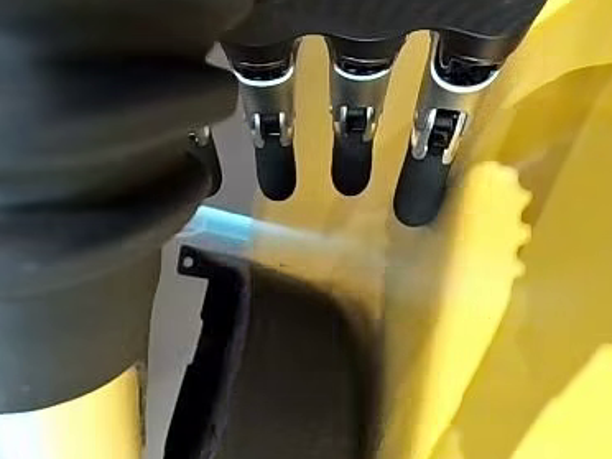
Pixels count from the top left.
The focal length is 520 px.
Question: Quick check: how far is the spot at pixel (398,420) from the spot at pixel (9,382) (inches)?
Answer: Looks like 4.1 inches.

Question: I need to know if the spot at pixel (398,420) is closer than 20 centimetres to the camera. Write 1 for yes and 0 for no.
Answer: 1

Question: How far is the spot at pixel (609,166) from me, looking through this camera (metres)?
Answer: About 0.122 metres from the camera.

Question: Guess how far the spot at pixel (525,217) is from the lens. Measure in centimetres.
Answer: Roughly 13.4 centimetres from the viewpoint.

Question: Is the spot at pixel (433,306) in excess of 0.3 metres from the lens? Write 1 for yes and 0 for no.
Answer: 0

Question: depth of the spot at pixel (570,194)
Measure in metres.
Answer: Roughly 0.127 metres.

